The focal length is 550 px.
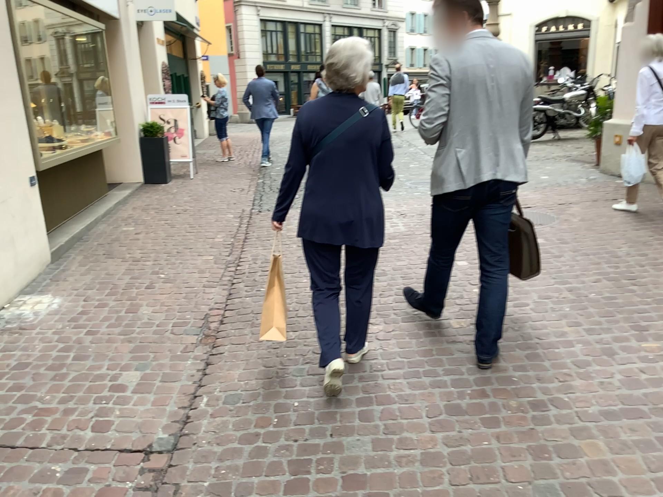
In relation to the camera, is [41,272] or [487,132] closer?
[487,132]

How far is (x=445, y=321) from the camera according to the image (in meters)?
3.24

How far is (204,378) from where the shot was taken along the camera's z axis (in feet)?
9.46

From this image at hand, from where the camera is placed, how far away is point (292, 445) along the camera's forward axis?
228cm

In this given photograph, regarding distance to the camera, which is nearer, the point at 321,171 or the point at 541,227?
the point at 321,171

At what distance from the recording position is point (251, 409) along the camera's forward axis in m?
2.57

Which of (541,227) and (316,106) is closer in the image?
(316,106)

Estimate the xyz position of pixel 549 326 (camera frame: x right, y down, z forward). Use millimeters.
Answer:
(1250, 434, 3082)

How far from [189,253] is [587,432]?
3.62m

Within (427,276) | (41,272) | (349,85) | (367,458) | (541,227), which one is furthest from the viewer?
(541,227)

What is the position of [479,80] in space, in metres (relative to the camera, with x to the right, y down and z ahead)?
(0.67, -0.74, 2.42)

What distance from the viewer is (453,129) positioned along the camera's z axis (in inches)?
97.5

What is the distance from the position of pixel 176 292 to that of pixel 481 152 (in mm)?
2511

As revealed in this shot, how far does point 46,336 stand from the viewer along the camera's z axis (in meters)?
3.36

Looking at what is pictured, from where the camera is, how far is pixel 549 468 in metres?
2.02

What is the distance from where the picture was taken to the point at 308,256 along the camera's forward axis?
2572 mm

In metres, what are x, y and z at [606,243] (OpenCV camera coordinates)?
(2.24, -0.04, 4.40)

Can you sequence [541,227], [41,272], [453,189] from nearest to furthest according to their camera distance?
1. [453,189]
2. [41,272]
3. [541,227]

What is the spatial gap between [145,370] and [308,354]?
887 mm

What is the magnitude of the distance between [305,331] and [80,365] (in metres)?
1.29

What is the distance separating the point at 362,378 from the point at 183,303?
1.65m

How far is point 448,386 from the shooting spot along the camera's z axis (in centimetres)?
261

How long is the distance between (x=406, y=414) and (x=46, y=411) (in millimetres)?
1675
